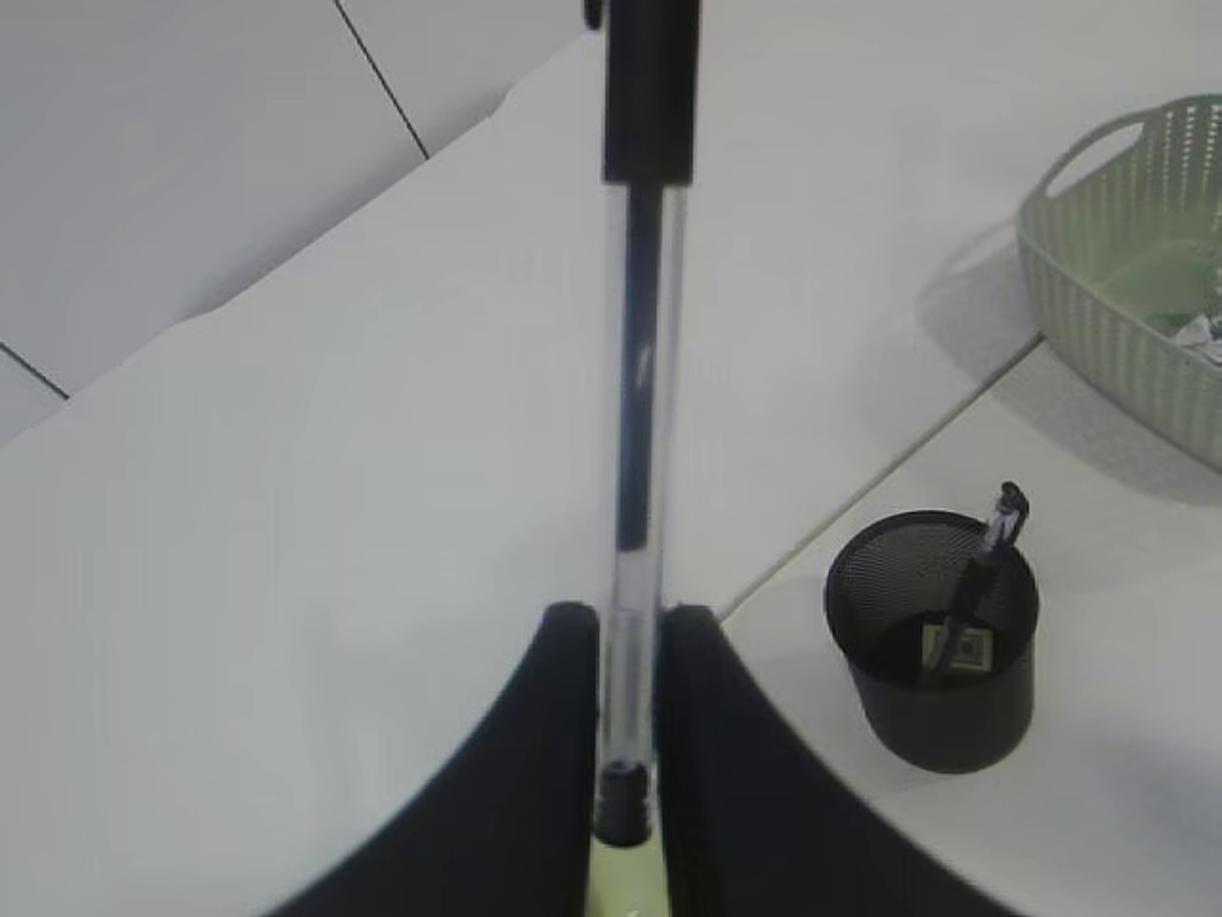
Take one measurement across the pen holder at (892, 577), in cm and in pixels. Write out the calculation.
Real size ≈ 12.3 cm
Opposite edges: (931, 511), (931, 770)
Apparent size = 770 - 511 = 259 px
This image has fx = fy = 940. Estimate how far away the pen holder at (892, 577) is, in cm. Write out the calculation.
Depth = focal length * real size / apparent size = 940 * 12.3 / 259 = 44.6 cm
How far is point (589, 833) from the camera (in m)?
0.106
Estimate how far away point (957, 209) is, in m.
0.651
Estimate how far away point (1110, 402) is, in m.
0.529
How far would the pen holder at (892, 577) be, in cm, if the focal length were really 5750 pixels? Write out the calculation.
Depth = focal length * real size / apparent size = 5750 * 12.3 / 259 = 273.1 cm
